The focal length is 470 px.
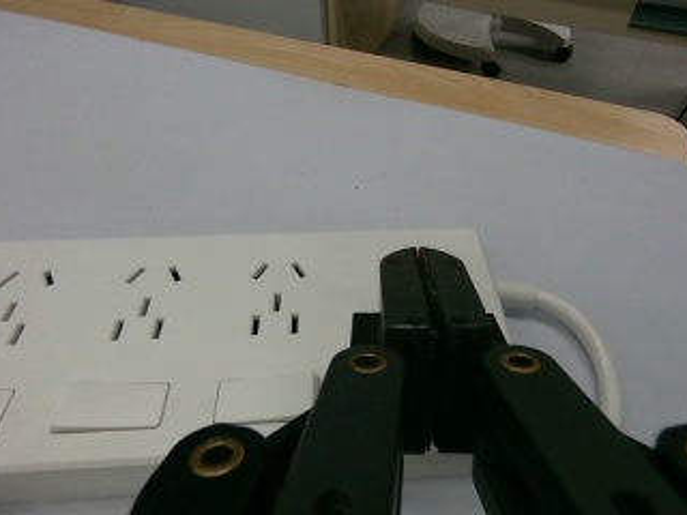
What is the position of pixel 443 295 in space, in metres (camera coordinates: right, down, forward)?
(0.018, 0.007, 0.084)

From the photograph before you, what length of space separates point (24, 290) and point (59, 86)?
0.209 metres

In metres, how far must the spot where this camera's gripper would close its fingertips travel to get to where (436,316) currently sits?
0.031

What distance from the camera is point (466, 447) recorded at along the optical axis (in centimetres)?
7.8

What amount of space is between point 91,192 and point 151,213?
39 mm

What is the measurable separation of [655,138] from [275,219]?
0.875ft

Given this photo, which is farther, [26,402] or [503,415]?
[26,402]

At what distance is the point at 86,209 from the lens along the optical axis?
0.762 ft

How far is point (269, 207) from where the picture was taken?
23.0 centimetres

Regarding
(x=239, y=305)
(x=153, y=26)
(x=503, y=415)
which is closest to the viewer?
(x=503, y=415)

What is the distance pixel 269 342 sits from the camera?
0.149 meters

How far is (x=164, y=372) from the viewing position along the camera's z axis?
0.470 feet

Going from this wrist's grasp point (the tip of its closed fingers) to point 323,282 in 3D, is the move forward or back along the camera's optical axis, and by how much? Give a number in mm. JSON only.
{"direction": "forward", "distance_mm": 54}

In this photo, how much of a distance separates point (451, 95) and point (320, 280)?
0.776ft

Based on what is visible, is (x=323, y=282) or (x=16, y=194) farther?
(x=16, y=194)

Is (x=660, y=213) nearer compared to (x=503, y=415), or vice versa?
(x=503, y=415)

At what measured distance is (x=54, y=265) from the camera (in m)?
0.175

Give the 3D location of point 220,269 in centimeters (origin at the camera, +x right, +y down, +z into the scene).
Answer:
(-4.4, 0.4, 17.1)

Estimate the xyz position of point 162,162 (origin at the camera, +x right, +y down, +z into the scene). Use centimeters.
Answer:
(-9.7, -5.1, 25.8)

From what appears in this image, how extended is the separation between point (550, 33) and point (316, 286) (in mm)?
1876

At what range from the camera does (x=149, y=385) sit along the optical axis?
0.460 feet

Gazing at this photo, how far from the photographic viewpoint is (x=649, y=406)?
0.506 feet

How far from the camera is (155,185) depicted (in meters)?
0.243

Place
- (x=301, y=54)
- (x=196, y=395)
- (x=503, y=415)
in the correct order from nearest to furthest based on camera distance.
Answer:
(x=503, y=415) < (x=196, y=395) < (x=301, y=54)

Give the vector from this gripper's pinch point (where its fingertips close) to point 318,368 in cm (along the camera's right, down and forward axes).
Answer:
(-2.4, 2.7, 3.1)

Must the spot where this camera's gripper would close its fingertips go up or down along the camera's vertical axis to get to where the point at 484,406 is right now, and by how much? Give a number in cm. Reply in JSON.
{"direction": "down", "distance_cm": 1.7}

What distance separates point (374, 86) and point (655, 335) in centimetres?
25.9
